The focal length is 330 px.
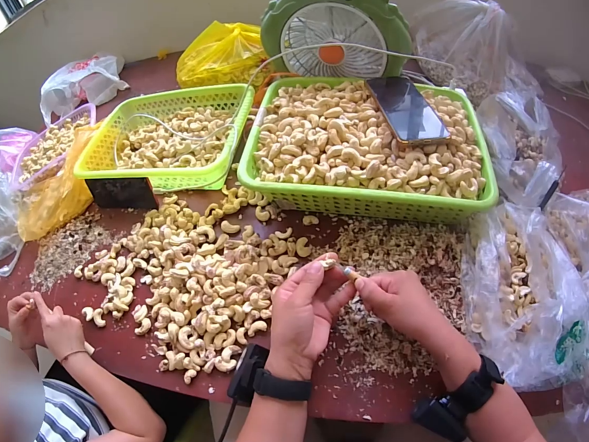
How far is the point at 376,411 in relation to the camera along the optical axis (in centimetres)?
32.3

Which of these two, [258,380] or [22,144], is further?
[22,144]

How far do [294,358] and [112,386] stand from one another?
25.1 centimetres

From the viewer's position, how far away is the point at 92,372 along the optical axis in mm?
332

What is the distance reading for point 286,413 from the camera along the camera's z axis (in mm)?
293

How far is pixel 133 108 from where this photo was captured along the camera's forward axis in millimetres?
640

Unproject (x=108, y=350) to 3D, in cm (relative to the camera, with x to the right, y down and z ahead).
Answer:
(-28.0, 19.0, 40.1)

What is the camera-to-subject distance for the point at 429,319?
302 millimetres

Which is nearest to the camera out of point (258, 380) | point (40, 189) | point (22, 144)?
point (258, 380)

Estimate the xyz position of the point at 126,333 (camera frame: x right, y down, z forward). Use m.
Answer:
(-0.248, 0.161, 0.410)

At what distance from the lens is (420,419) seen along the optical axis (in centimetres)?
28.7

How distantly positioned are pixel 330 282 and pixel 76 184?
518 millimetres

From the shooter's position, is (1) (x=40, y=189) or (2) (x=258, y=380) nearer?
(2) (x=258, y=380)

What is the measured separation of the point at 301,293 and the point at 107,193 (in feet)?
1.672

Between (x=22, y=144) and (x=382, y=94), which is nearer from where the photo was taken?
(x=382, y=94)

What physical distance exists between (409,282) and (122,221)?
0.493 metres

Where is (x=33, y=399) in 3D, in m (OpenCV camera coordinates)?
(-0.351, 0.231, 0.278)

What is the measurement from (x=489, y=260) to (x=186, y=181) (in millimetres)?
476

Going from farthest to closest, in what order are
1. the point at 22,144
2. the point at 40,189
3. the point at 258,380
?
the point at 22,144 > the point at 40,189 > the point at 258,380

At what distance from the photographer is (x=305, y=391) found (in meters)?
0.311

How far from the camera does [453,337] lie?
29.1 centimetres

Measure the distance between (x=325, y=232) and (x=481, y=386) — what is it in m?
0.298

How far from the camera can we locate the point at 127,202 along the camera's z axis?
1.890 feet
